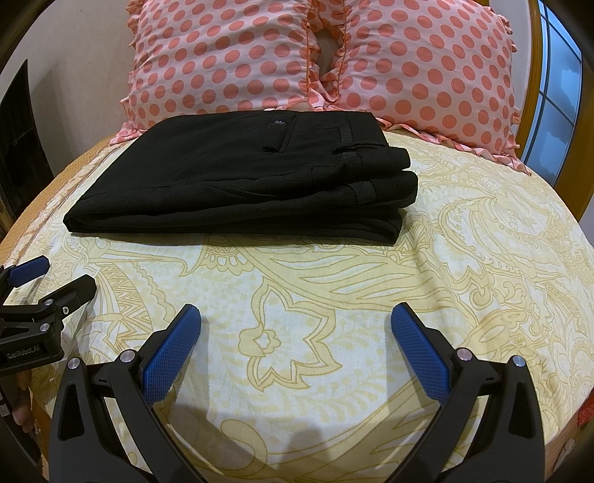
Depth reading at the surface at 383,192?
5.2 inches, roughly.
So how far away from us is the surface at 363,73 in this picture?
The camera is 11.7 inches from the surface at 363,73.
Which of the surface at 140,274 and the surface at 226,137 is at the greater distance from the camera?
Farther: the surface at 226,137
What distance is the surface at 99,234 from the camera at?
Estimated at 6.1 inches.
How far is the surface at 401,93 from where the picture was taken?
About 11.1 inches.
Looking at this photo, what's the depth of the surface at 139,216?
The camera is 5.3 inches from the surface at 139,216.
